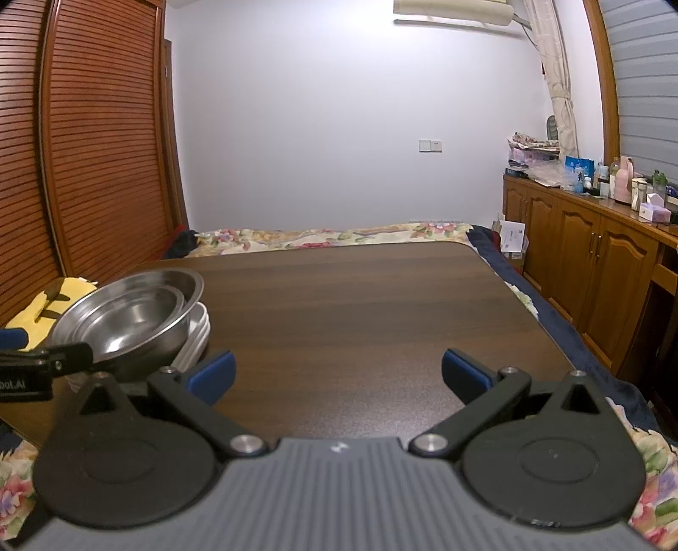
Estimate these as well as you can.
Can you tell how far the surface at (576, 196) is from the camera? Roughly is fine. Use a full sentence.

The surface at (576, 196) has a depth from the camera of 49 in.

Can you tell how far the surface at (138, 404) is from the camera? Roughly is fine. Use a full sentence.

The surface at (138, 404) has a depth from the camera of 3 in.

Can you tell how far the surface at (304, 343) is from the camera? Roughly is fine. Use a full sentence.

The surface at (304, 343) has a depth from the camera of 12 in.

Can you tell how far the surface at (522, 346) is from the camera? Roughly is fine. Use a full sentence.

The surface at (522, 346) has a depth from the camera of 11 in.

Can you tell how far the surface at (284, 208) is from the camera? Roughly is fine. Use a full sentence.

The surface at (284, 208) has a depth from the camera of 91 in.

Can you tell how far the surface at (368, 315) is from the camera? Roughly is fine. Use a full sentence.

The surface at (368, 315) has a depth from the camera of 14 in.

